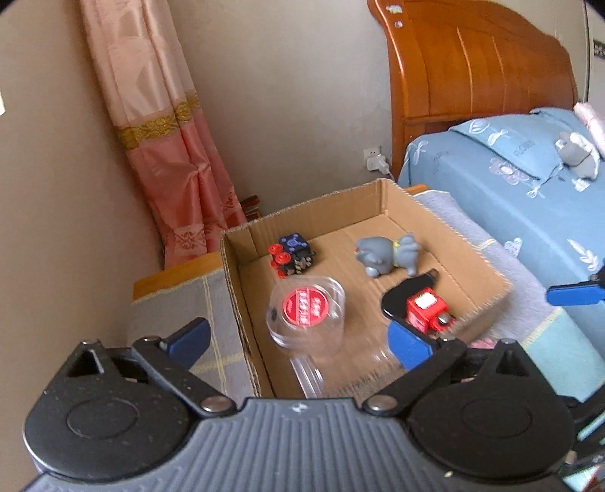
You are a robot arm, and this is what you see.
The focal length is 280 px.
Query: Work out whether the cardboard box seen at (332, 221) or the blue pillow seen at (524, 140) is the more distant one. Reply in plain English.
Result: Of the cardboard box seen at (332, 221) and the blue pillow seen at (524, 140), the camera is farther from the blue pillow.
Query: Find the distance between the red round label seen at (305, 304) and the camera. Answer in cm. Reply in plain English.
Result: The red round label seen at (305, 304) lies at roughly 26.6 cm from the camera.
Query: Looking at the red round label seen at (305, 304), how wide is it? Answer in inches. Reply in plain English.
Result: In reality, the red round label seen at (305, 304) is 1.7 in wide.
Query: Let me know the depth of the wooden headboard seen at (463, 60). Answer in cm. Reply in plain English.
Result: The wooden headboard seen at (463, 60) lies at roughly 78.4 cm from the camera.
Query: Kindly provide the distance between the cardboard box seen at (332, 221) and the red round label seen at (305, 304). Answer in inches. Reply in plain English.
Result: The direct distance between the cardboard box seen at (332, 221) and the red round label seen at (305, 304) works out to 6.8 in.
